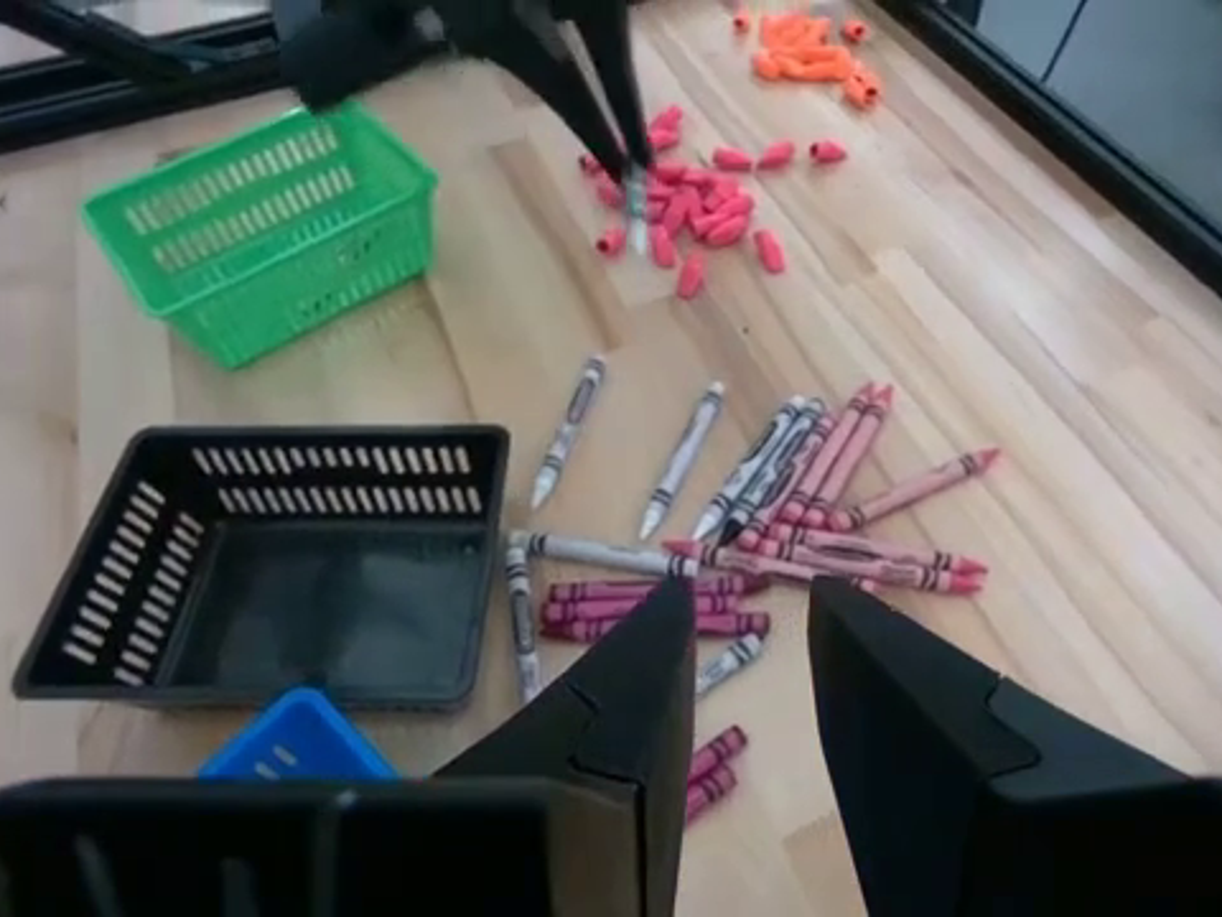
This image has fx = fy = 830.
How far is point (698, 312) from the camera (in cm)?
44.1
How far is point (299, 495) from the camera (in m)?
0.354
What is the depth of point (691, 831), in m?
0.291
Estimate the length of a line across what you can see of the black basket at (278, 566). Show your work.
Real span ≈ 15.5 cm
Edges: (70, 560), (497, 570)
Apparent span = sqrt((497 - 70)^2 + (570 - 560)^2) = 427 px
